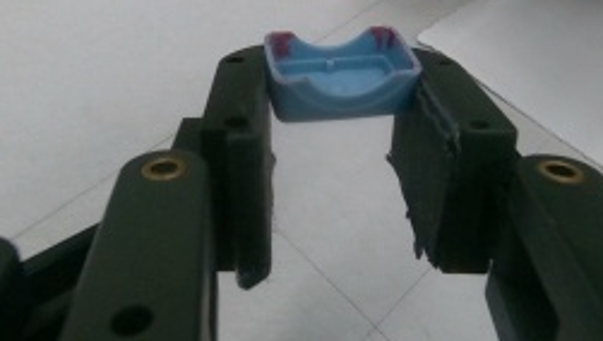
- farther from camera (the spot at (282, 205) vs the spot at (503, 75)): spot at (503, 75)
- estimated depth of the spot at (241, 166) (centimetres): 8.2
- the spot at (243, 298) depth estimate (centimetres): 15.4
- d(the spot at (241, 166), the spot at (121, 193)) (centimetres): 1.9
- closer to viewer the spot at (121, 193) vs the spot at (186, 56): spot at (121, 193)
- Distance (the spot at (532, 22), the spot at (282, 205)) (centimetres): 14.5
- distance between the spot at (503, 75) and the spot at (186, 56) (centimetres): 12.7
- the spot at (532, 22) camera depth (centimetres): 22.9
